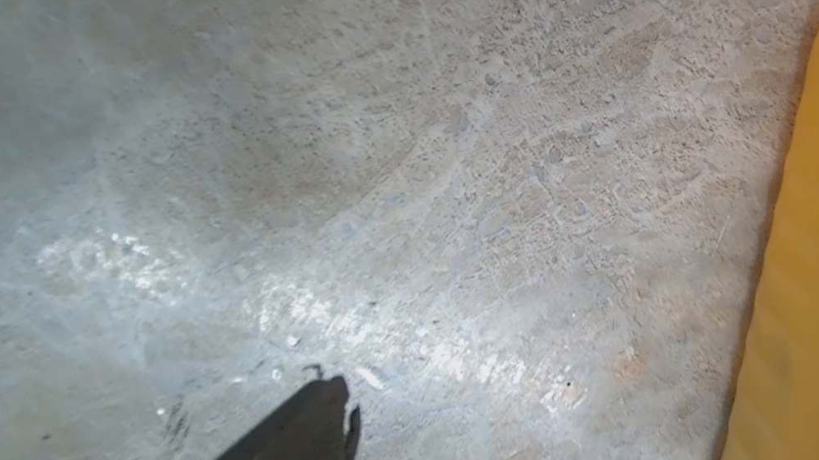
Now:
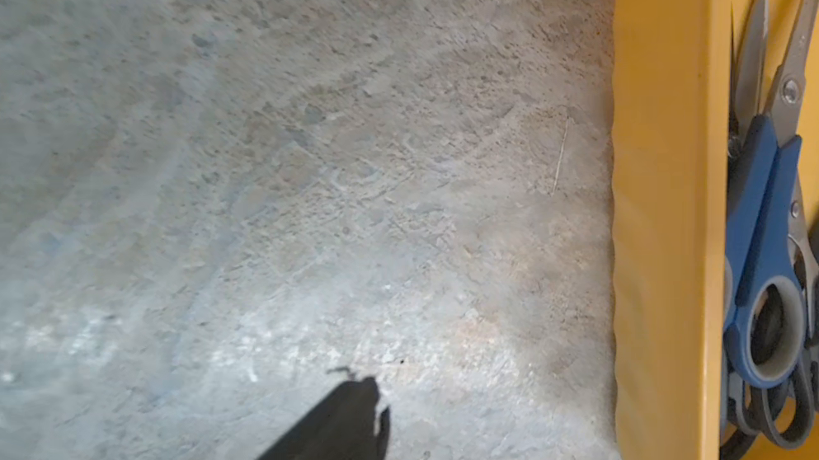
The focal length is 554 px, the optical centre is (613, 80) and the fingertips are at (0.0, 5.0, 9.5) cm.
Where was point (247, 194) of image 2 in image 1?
[491, 215]
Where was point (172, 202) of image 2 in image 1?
[438, 213]
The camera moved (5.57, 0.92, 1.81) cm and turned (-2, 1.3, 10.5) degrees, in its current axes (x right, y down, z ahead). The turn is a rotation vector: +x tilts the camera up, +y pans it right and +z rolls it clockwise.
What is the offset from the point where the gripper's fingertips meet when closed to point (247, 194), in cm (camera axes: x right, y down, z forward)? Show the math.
In image 1: (491, 215)
Lens distortion: small
Corrected for the turn = (491, 215) rotated by (2, -1.3, -10.5) degrees = (504, 216)
Parallax in x = 504 - 247 = 257 px
Pixels from centre = 504 - 613 = -109 px
Depth = (focal length * move right - pixels from centre * move ahead) / parallax = (554 * 5.57 - (-109) * 1.81) / 257 = (3085.78 - (-197.29)) / 257 = 3283.07 / 257 = 12.8 cm
Right of the camera: about -8.5 cm
Down from the camera: about 2.4 cm
Offset = (right, down, depth) - fingertips = (-8.5, 2.4, 12.8) - (0.0, 5.0, 9.5) = (-8.5, -2.6, 3.3) cm
Between the fingers? no
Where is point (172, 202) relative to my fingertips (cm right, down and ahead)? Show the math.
In image 1: (438, 213)
Lens distortion: small
Corrected for the turn = (438, 213) rotated by (2, -1.3, -10.5) degrees = (451, 224)
Parallax in x = 451 - 172 = 279 px
Pixels from centre = 451 - 613 = -162 px
Depth = (focal length * move right - pixels from centre * move ahead) / parallax = (554 * 5.57 - (-162) * 1.81) / 279 = (3085.78 - (-293.22)) / 279 = 3379 / 279 = 12.1 cm
Right of the camera: about -9.6 cm
Down from the camera: about 2.5 cm
Offset = (right, down, depth) - fingertips = (-9.6, 2.5, 12.1) - (0.0, 5.0, 9.5) = (-9.6, -2.5, 2.6) cm
Between the fingers? no
